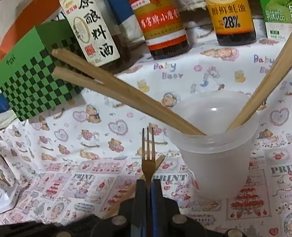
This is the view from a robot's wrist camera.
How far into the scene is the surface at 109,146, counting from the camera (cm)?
About 32.8 cm

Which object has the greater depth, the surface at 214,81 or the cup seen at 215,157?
The surface at 214,81

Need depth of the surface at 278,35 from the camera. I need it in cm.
About 18.2 cm

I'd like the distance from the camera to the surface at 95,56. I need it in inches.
About 10.6 in

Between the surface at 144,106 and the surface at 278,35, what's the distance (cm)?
About 22.1 cm

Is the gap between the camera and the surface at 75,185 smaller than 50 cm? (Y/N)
Y

